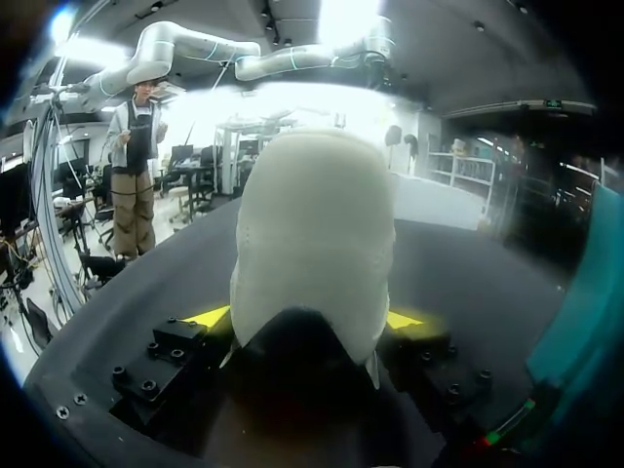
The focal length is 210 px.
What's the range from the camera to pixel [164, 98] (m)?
About 3.330m.
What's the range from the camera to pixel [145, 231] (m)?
About 1.459m.
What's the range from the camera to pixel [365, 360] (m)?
About 0.074m.
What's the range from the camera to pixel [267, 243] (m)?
About 0.065m.
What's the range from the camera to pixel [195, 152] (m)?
About 4.019m.
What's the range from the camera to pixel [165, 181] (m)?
About 3.695m.
